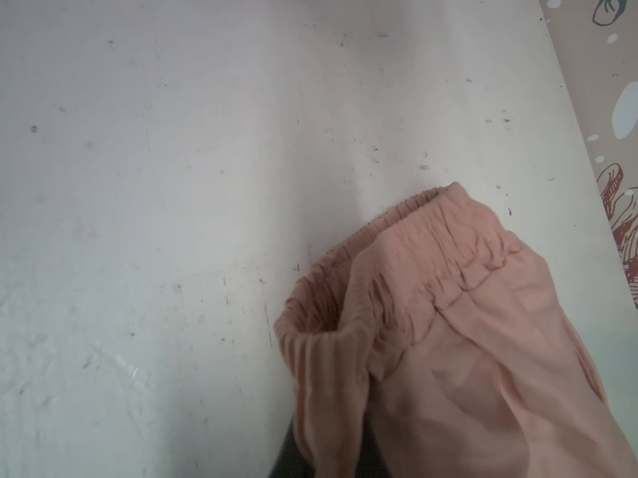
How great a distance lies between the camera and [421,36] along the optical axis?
22.1 cm

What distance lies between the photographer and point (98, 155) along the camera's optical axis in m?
0.103

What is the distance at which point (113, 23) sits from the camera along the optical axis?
0.114 m

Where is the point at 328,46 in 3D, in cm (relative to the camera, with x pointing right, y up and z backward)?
(0.6, 11.5, -16.9)

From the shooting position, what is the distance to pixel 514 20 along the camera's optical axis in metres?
0.330

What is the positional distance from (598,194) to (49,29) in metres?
0.550

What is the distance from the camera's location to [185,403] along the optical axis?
10.2cm

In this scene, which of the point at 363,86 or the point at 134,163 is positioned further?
the point at 363,86

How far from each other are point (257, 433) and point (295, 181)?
106 millimetres

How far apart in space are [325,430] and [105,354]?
0.257 ft

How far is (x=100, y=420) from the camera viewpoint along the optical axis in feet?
0.298

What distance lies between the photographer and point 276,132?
0.459 ft

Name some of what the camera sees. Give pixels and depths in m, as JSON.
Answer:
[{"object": "gathered waistband", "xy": [333, 373], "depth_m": 0.074}]

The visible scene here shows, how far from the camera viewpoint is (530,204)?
0.846 feet

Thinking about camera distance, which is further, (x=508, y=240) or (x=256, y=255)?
(x=508, y=240)

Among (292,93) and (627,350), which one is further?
(627,350)

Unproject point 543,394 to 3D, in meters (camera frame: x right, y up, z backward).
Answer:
(0.134, -0.087, -0.156)

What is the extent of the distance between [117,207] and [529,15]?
537 mm
